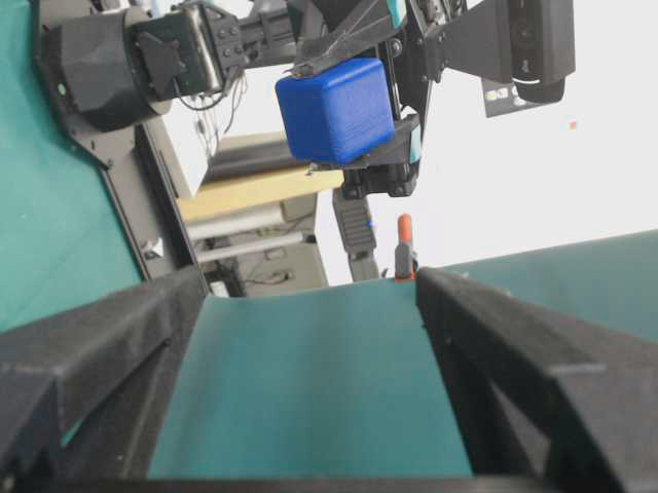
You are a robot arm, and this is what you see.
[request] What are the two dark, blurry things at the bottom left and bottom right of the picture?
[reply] Gripper fingers
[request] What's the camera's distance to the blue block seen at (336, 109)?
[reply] 30.1 centimetres
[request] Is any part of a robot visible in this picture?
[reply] Yes, parts of a robot can be seen in the picture.
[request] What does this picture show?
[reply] A robot arm holds a blue block above a green surface, with the dark fingers of another gripper in the foreground and a cluttered room behind.
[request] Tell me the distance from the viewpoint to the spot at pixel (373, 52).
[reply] 35.9 centimetres
